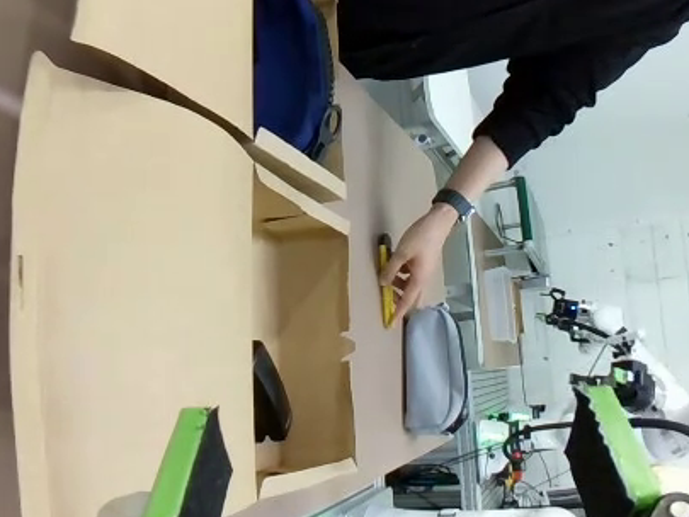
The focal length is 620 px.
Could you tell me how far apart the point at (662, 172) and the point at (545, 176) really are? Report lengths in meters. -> about 0.714 m
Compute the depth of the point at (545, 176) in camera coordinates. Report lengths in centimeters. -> about 355.1 cm
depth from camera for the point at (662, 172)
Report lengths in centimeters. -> about 324.1 cm
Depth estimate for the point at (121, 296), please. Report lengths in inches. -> about 11.9 in
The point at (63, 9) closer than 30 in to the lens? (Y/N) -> Y
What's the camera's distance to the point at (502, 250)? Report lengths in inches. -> about 99.3 in
